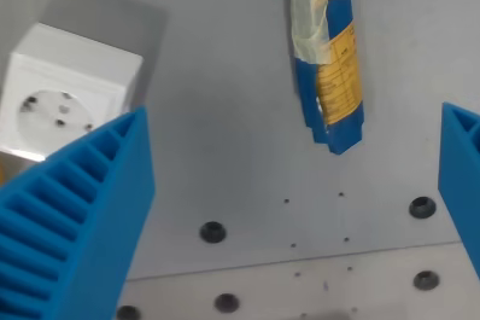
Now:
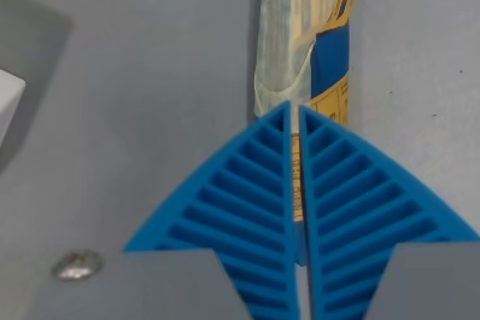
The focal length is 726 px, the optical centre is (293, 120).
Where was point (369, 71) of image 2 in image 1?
[367, 18]
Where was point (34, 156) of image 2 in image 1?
[152, 106]
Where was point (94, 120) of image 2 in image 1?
[189, 76]
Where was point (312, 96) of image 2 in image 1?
[330, 38]
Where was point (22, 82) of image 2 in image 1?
[141, 58]
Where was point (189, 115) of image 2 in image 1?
[251, 64]
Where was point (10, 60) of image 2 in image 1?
[130, 44]
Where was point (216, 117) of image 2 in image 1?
[269, 64]
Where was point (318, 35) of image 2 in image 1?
out of view
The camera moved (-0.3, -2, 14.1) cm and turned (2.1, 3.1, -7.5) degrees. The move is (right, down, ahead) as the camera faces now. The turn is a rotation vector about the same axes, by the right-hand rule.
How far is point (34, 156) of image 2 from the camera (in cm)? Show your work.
Same point in image 1: (152, 106)
Lens distortion: small
With the camera's turn undone = (152, 106) rotated by (-2.1, -3.1, 7.5) degrees = (112, 111)
Shift in x = 112 - 34 = 78 px
Pixels from centre = 112 - 293 = -181 px
Depth = (focal length * move right - pixels from centre * move ahead) / shift = (726 * (-0.3) - (-181) * 14.1) / 78 = (-217.8 - (-2552.1)) / 78 = 2334.3 / 78 = 29.9 cm
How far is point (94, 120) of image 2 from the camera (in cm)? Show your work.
Same point in image 1: (189, 76)
Lens distortion: small
With the camera's turn undone = (189, 76) rotated by (-2.1, -3.1, 7.5) degrees = (154, 86)
Shift in x = 154 - 94 = 60 px
Pixels from centre = 154 - 293 = -139 px
Depth = (focal length * move right - pixels from centre * move ahead) / shift = (726 * (-0.3) - (-139) * 14.1) / 60 = (-217.8 - (-1959.9)) / 60 = 1742.1 / 60 = 29.0 cm
